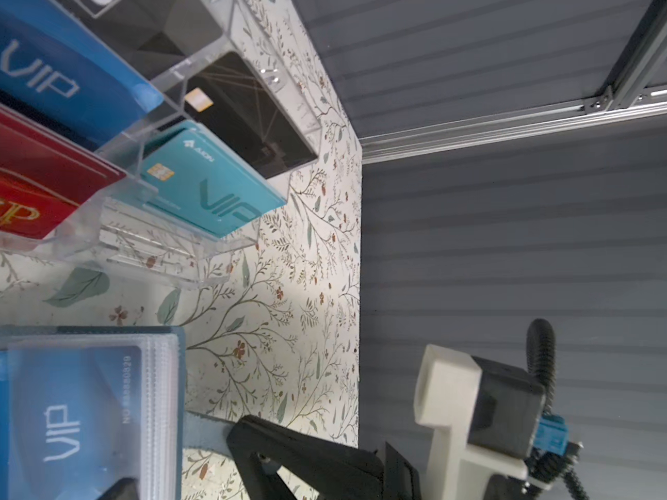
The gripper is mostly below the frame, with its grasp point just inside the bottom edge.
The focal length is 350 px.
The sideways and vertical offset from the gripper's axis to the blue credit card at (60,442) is 0.097m left and 0.022m down.
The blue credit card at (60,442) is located 0.107m from the end effector's fingertips.
